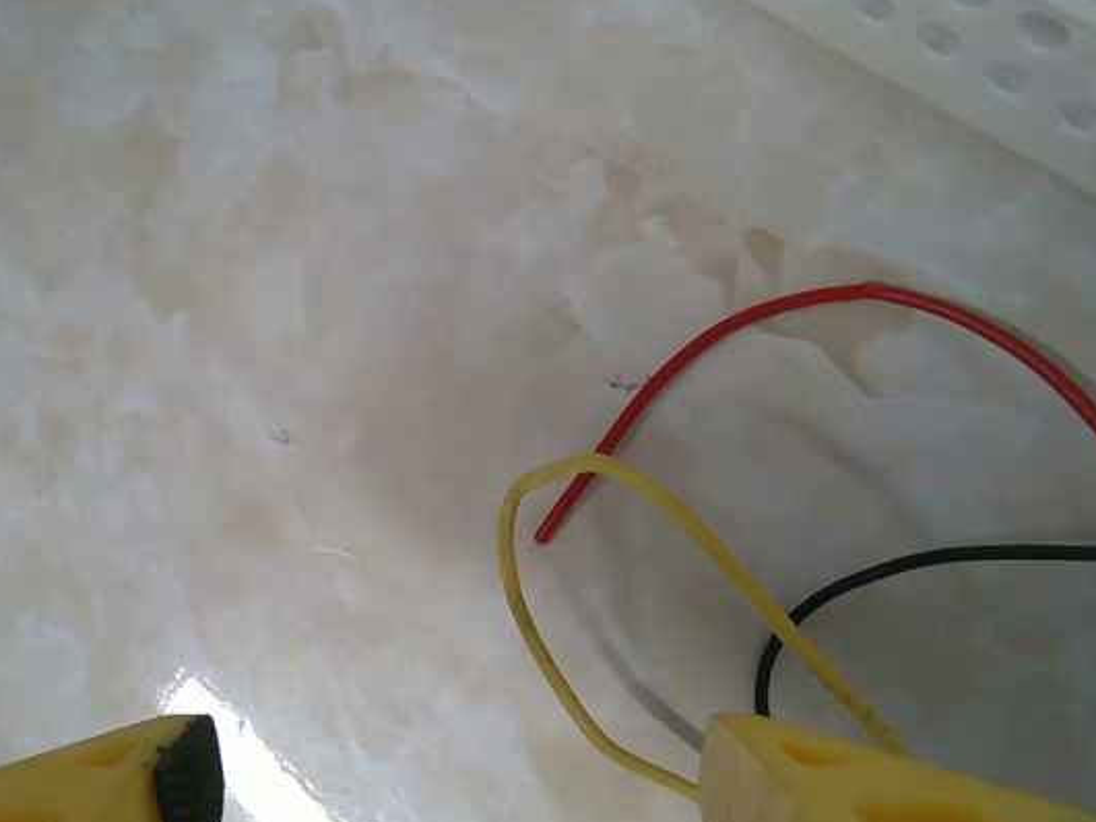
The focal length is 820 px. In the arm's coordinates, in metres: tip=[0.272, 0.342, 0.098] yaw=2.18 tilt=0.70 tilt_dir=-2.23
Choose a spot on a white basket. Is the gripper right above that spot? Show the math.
White basket: pixel (997, 32)
Spot straight below the gripper: (553, 694)
Offset right in the picture ≈ 0.089 m
Offset up in the picture ≈ 0.117 m
Picture right, in the arm's axes = (cos(yaw), sin(yaw)) = (cos(2.18), sin(2.18)) = (-0.572, 0.820)
Picture up, in the arm's axes = (-sin(yaw), cos(yaw)) = (-0.820, -0.572)
Move = offset right × picture right + offset up × picture up = 0.089 × (-0.572, 0.820) + 0.117 × (-0.820, -0.572) = (-0.147, 0.006) m
Goal = tip + move = (0.272, 0.342) + (-0.147, 0.006) = (0.125, 0.348) m
Distance to move = √((-0.147)² + 0.006²) = 0.147 m
Lined up (within 0.02 m)? 0.147 ≥ 0.02, so no
